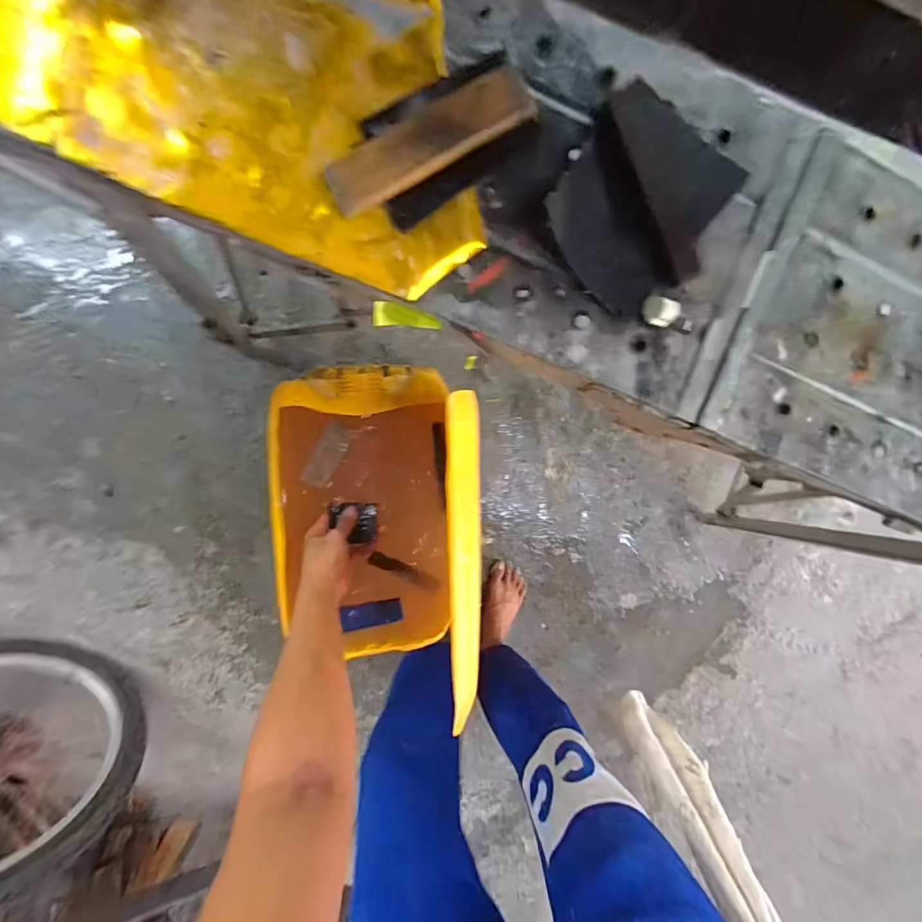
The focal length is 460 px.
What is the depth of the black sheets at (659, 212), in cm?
33.9
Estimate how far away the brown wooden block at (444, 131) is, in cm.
31.8
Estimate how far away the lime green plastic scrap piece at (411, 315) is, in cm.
35.1
